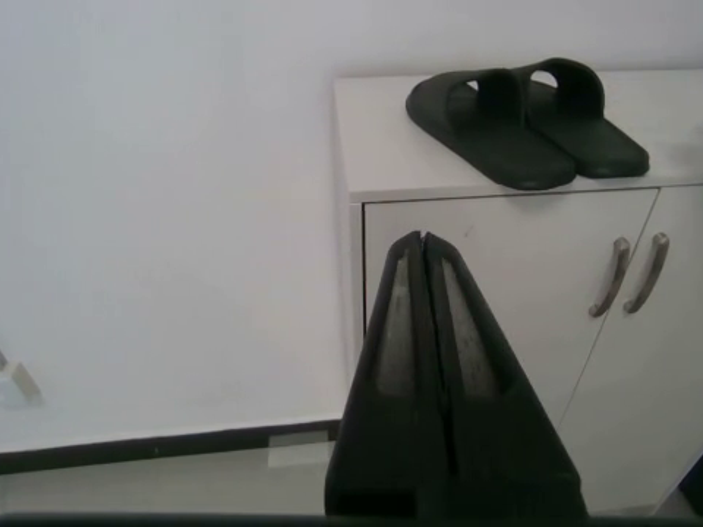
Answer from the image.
Looking at this photo, what's the depth of pixel column 617, row 343?
A: 42.4 cm
B: 81.7 cm
A
Guess how far pixel column 216, row 189 is from the lens.
A: 29.2 cm
B: 57.1 cm
B
Can you measure pixel column 484, row 144 to pixel column 413, row 177?
A: 5.7 cm
B: 4.0 cm
C: 8.0 cm
A
